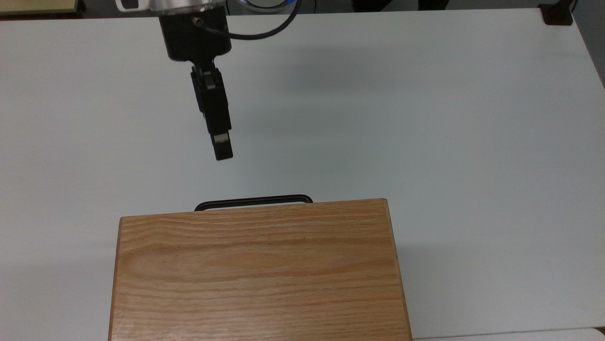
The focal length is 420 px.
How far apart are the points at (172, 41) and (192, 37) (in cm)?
2.6
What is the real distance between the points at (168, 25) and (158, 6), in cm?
2.2
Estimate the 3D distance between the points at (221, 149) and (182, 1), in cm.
17.2
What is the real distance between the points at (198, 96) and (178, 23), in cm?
8.4
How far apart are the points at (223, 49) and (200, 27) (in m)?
0.036
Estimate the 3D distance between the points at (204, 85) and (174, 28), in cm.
7.1
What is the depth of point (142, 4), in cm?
46.6
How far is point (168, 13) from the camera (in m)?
0.465
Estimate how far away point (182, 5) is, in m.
0.441
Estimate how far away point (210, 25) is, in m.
0.465
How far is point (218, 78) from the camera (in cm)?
50.5
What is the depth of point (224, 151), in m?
0.523
